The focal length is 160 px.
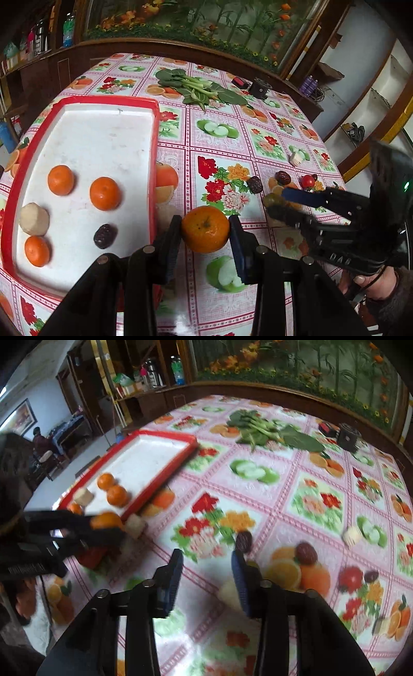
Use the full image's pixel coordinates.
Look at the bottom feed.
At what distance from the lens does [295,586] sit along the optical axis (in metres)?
0.141

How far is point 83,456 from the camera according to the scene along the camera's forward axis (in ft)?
7.467

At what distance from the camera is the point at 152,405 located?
1.259m

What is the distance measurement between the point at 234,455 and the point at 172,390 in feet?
4.366

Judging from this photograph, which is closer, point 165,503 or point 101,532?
point 101,532

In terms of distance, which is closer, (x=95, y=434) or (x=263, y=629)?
(x=263, y=629)

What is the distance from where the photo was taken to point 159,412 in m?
1.302

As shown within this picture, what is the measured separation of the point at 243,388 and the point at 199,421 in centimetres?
89.0

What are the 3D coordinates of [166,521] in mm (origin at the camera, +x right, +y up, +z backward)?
(-53, -12, -215)

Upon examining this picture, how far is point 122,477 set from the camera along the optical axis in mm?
286

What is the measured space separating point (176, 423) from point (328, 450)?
416mm

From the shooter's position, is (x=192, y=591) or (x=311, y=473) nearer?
(x=192, y=591)

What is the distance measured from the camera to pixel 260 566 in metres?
0.162

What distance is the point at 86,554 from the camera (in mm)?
158

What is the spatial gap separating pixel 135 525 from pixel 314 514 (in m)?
0.246

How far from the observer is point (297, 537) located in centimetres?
17.3

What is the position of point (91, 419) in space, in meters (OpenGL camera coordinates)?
(-2.549, 2.074, -2.419)
